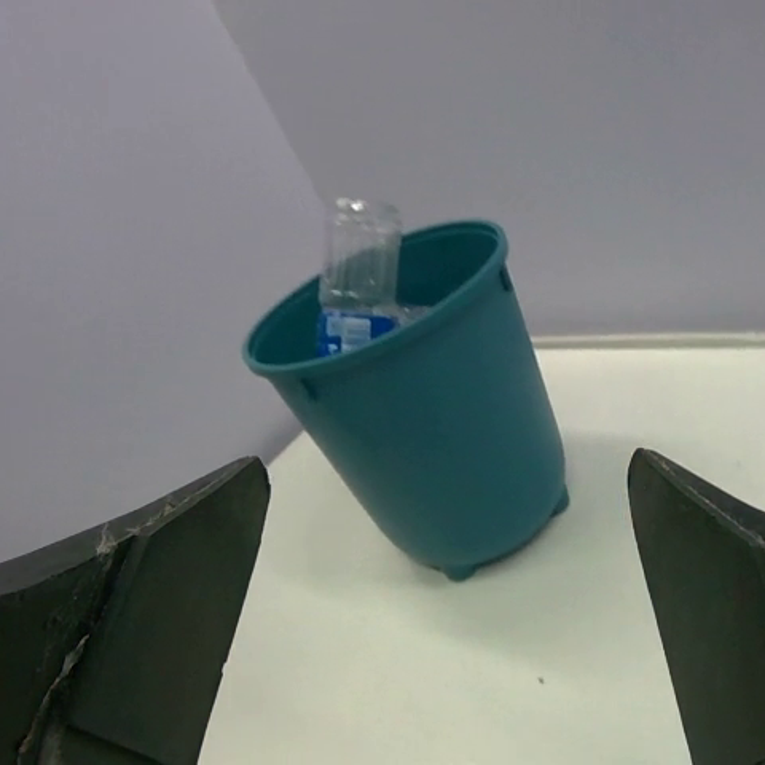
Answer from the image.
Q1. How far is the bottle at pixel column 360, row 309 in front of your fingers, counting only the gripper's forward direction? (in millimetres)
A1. 293 millimetres

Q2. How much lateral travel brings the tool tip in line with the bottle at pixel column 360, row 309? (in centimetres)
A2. Left 8.0 centimetres

